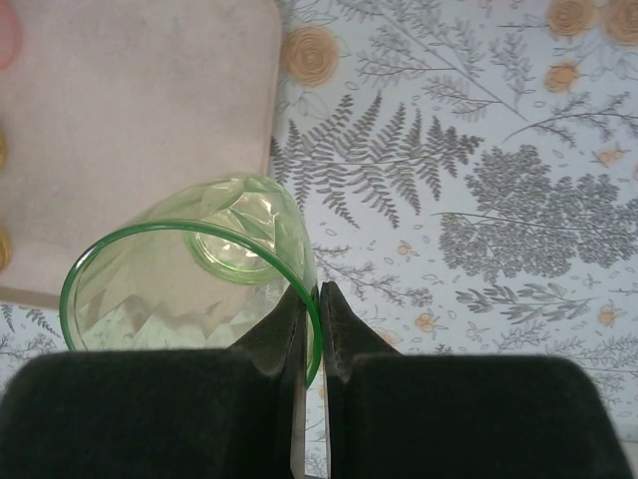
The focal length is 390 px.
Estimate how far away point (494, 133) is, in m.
0.28
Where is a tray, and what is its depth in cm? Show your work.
Position in the image: (136, 100)
Opposite edges: (8, 154), (267, 154)
Apparent size = 267 - 8 = 259 px
Real size ~ 20.5 cm
Depth = focal length * real size / apparent size = 390 * 20.5 / 259 = 30.9 cm
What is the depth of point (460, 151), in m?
0.29
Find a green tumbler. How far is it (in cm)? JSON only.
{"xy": [195, 269], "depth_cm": 18.8}
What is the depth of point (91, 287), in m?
0.14
